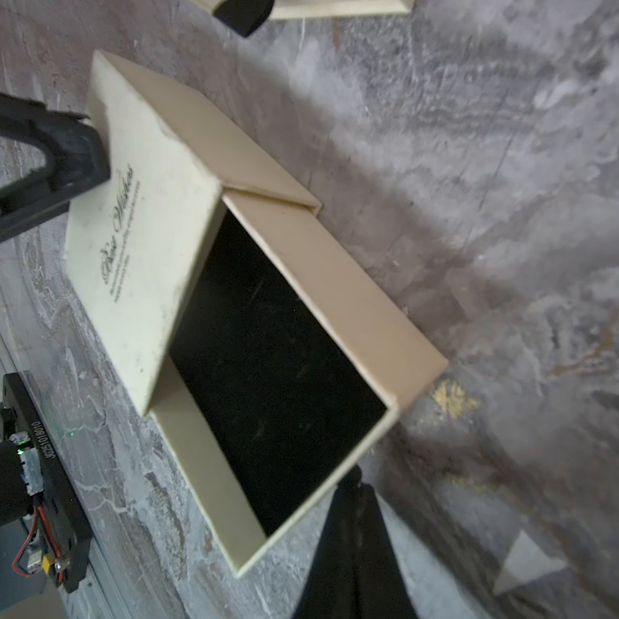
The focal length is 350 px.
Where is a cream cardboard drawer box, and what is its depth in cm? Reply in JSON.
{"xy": [267, 354], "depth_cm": 9.3}
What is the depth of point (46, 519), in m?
0.276
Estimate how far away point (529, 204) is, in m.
0.075
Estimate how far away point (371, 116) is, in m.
0.094
